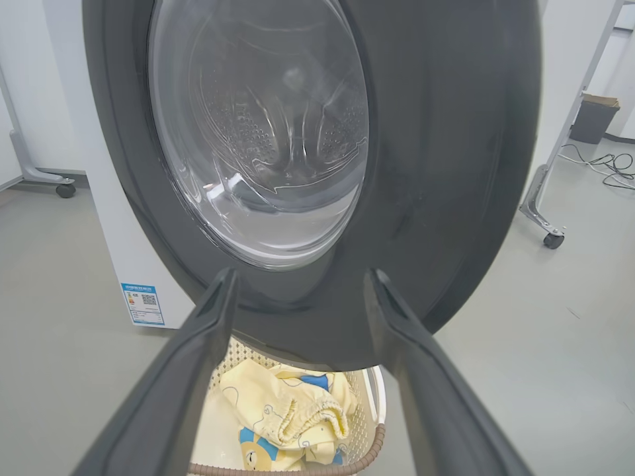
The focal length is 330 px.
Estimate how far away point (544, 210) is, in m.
1.303
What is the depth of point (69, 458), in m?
0.461
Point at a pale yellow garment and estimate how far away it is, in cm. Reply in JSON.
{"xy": [296, 414], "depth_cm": 43.2}
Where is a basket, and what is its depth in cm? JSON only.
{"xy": [366, 422], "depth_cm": 42.1}
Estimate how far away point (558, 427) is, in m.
0.542
